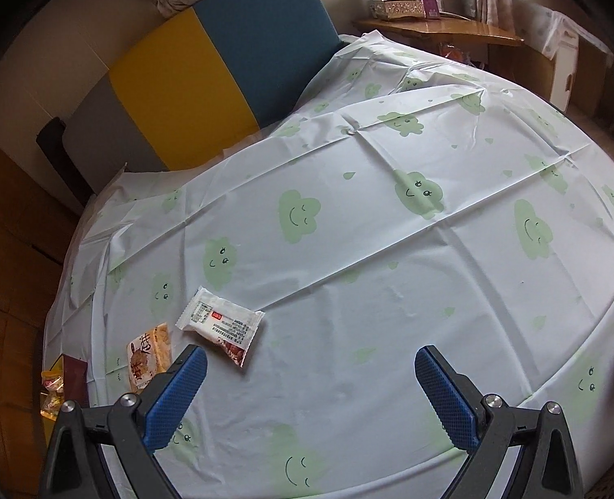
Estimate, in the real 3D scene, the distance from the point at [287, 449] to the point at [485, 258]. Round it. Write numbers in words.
twenty-two centimetres
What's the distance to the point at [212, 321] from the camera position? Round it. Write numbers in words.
twenty-one centimetres
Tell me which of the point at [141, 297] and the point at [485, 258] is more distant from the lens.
the point at [141, 297]
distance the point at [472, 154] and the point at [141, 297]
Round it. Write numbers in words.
forty-five centimetres
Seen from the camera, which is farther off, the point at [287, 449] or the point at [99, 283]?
the point at [99, 283]
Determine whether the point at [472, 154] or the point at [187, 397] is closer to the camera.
the point at [187, 397]
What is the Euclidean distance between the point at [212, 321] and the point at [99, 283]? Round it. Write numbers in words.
thirty-one centimetres
